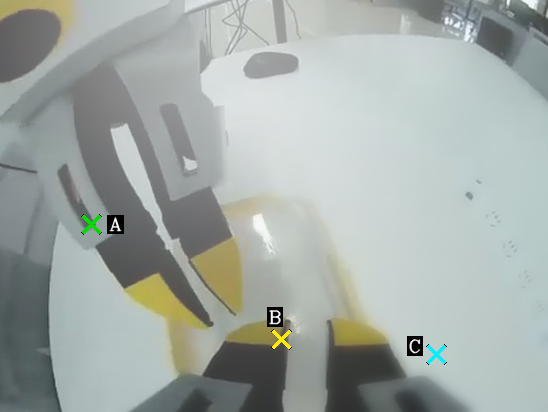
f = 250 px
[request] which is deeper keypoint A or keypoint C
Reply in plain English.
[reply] In terms of distance to the camera, between keypoint A and keypoint C the larger belongs to keypoint C.
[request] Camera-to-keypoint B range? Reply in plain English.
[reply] Keypoint B is at a depth of 3.4 inches.
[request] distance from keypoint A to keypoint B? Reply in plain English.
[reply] Keypoint A and keypoint B sit about 3.5 inches from each other.
